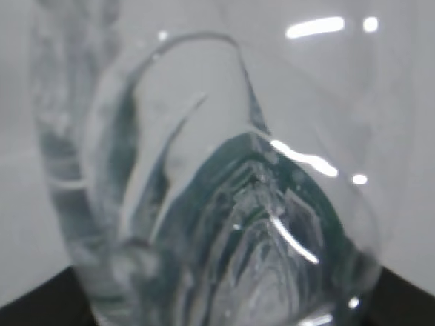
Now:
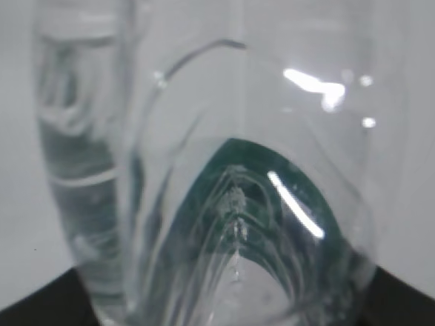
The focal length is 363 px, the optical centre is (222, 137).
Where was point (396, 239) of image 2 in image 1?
out of view
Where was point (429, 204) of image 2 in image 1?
out of view
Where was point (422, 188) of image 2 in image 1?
out of view
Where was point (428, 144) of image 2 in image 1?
out of view
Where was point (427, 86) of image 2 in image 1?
out of view
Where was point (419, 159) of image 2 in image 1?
out of view
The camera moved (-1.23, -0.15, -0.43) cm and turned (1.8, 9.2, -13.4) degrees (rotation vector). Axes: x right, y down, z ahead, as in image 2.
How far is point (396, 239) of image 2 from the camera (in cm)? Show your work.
Same point in image 1: out of view, so can't triangulate
Depth by eye: about 35.3 cm
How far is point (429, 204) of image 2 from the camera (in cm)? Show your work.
Same point in image 1: out of view, so can't triangulate
Depth by eye: about 35.1 cm
